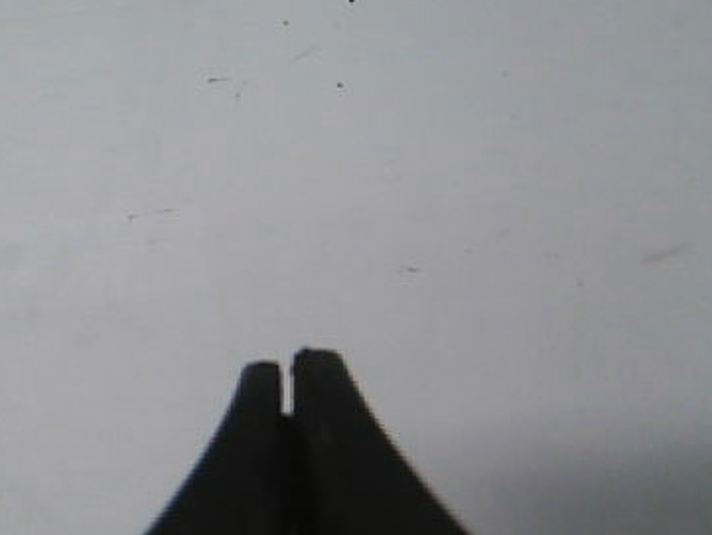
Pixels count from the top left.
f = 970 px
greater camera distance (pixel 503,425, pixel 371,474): Pixel 503,425.
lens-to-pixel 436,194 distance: 332 millimetres.
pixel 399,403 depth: 320 millimetres.
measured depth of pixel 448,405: 320 millimetres.
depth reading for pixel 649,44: 345 millimetres.
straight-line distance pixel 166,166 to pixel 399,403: 111 millimetres.
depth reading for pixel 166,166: 329 millimetres.
